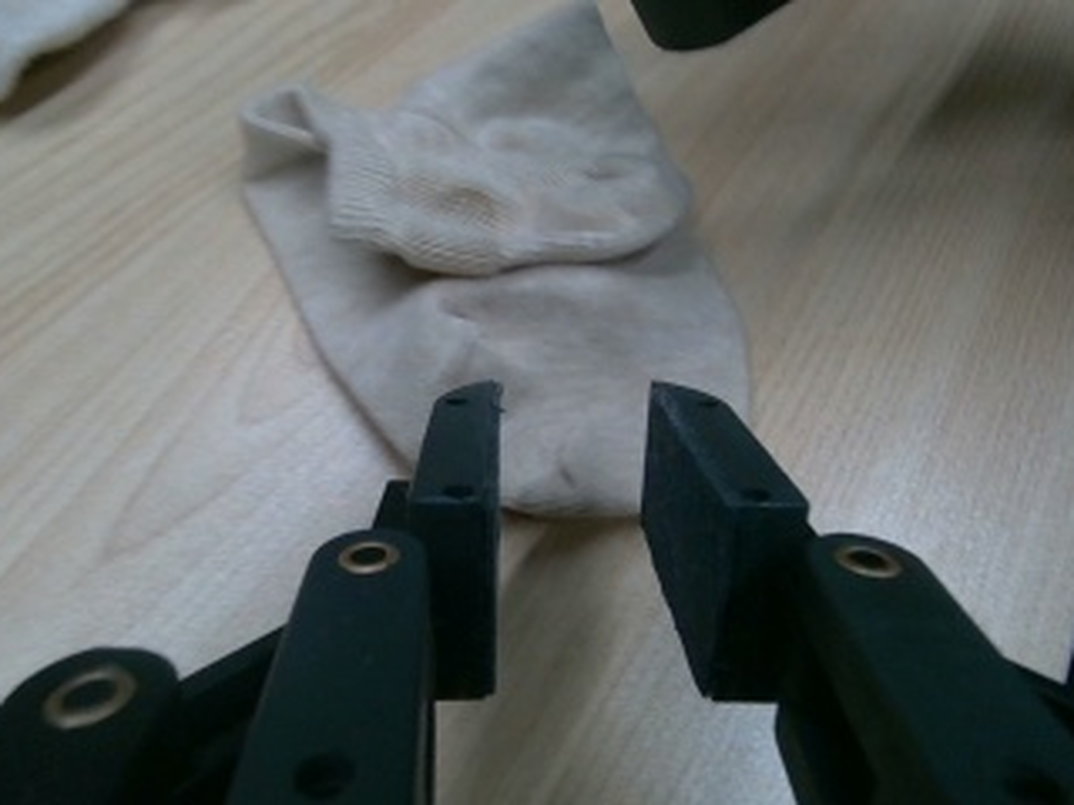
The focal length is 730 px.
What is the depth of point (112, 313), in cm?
14.1
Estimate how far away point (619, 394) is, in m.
0.12
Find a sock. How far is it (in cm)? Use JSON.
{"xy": [531, 286], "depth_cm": 12.5}
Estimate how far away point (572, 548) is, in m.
0.12
